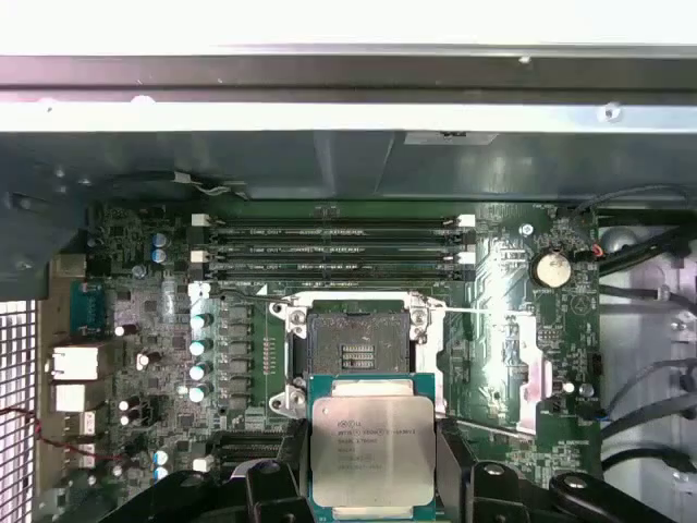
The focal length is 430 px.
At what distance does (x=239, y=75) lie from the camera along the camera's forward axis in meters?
0.103

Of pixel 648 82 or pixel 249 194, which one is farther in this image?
pixel 249 194

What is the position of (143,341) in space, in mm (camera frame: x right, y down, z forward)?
(-120, 44, 252)

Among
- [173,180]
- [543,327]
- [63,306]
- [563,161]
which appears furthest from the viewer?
[543,327]

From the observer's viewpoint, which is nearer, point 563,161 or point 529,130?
point 529,130

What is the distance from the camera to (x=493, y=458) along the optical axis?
0.252 m

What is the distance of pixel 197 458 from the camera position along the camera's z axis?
0.238 metres

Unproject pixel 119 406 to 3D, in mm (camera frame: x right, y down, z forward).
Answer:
(-128, 78, 240)

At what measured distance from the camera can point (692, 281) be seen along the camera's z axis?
0.262m

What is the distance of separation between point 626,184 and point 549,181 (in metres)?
0.040

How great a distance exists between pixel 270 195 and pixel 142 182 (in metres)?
0.068

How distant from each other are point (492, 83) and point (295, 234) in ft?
0.540

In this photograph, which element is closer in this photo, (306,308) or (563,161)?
(563,161)

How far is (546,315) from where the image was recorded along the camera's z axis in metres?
0.254

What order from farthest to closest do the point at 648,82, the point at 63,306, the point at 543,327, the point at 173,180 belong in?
the point at 543,327, the point at 63,306, the point at 173,180, the point at 648,82

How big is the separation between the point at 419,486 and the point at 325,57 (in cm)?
13.8

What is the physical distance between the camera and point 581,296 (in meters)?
0.255

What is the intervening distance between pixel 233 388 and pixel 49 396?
0.093 meters

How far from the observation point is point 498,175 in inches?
7.66

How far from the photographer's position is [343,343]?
0.820ft

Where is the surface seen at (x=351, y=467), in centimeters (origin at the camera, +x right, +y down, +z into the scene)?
(0.1, 7.0, 15.0)

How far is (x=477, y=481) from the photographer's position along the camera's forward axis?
0.347ft

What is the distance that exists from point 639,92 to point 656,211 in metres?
0.207
